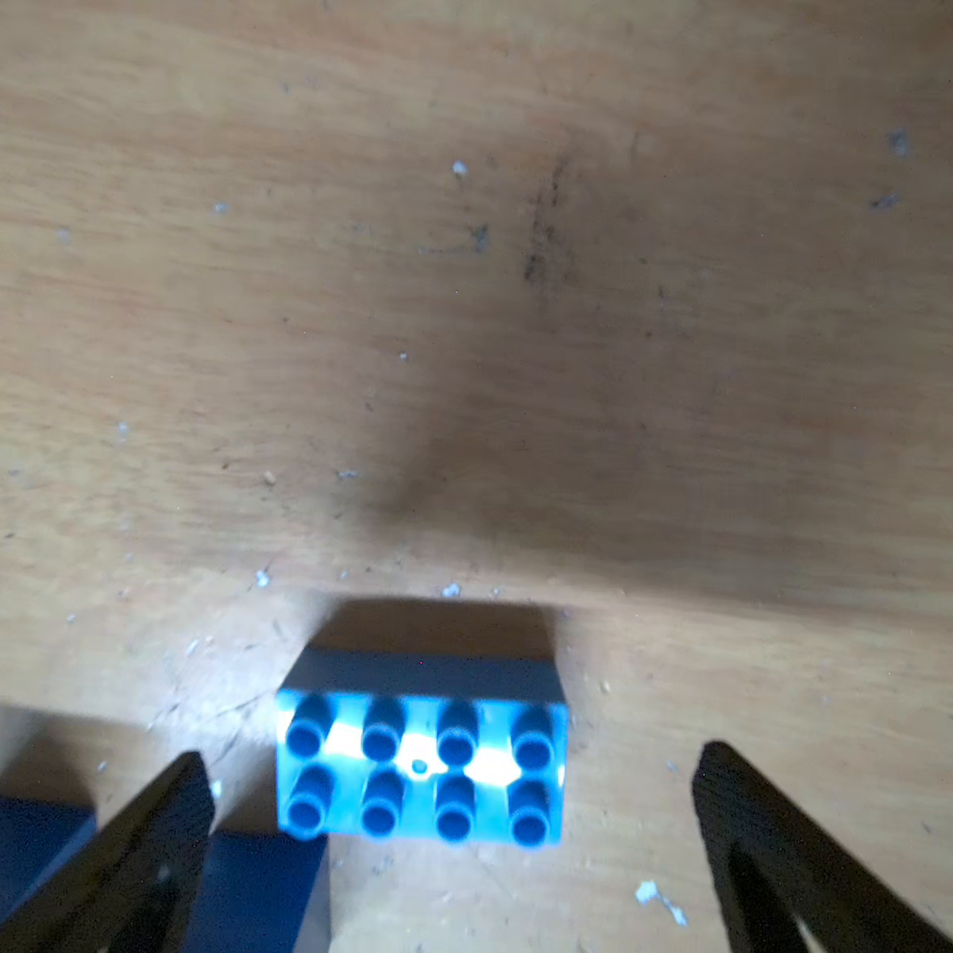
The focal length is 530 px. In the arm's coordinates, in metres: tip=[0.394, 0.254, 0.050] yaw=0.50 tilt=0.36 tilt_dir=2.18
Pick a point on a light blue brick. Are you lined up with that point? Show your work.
Light blue brick: pixel (417, 770)
Where the gripper would land: (447, 720)
Gap right in the picture ≈ -0.006 m
Gap up in the picture ≈ -0.011 m
Picture right, in the arm's axes = (cos(yaw), sin(yaw)) = (cos(0.50), sin(0.50)) = (0.878, 0.479)
Picture up, in the arm's axes = (-sin(yaw), cos(yaw)) = (-0.479, 0.878)
Move = gap right × picture right + gap up × picture up = -0.006 × (0.878, 0.479) + (-0.011) × (-0.479, 0.878) = (0.000, -0.013) m
Goal = tip + move = (0.394, 0.254) + (0.000, -0.013) = (0.394, 0.241) m
Length of the move = √(0.000² + (-0.013)²) = 0.013 m
Lined up (within 0.02 m)? 0.013 < 0.02, so yes
